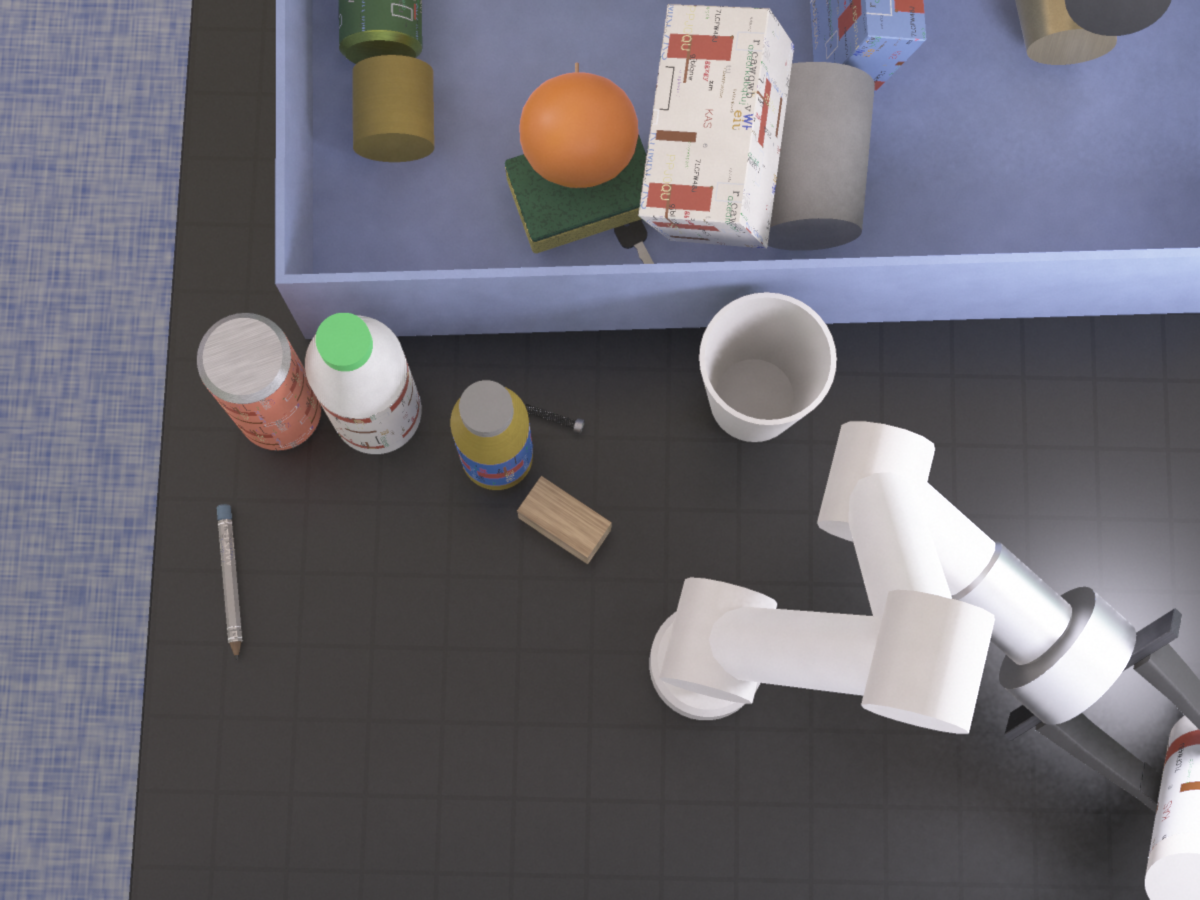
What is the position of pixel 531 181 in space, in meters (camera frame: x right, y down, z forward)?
(-0.043, -0.168, 1.217)

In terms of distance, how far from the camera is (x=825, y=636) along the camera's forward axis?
96.6 centimetres

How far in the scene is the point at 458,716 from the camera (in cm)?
118.4

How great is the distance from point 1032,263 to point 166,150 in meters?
1.26

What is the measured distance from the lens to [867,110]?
1195 mm

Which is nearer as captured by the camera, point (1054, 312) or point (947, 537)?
point (947, 537)

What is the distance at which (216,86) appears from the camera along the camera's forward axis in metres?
1.27

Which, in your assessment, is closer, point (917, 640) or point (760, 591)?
point (917, 640)

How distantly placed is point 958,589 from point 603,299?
279 mm

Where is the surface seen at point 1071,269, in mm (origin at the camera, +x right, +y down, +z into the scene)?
(277, -106, 1139)

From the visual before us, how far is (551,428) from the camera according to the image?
1.22 meters

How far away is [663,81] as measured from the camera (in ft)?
3.68

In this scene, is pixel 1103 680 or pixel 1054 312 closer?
pixel 1103 680

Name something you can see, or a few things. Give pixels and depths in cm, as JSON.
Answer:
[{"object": "cylinder", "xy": [393, 108], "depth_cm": 120.8}, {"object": "box", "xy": [717, 125], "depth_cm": 111.0}]

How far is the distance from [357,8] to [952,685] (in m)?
0.59

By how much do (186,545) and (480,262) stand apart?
257mm

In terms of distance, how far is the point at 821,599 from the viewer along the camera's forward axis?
1200 mm

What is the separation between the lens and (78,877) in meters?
1.97
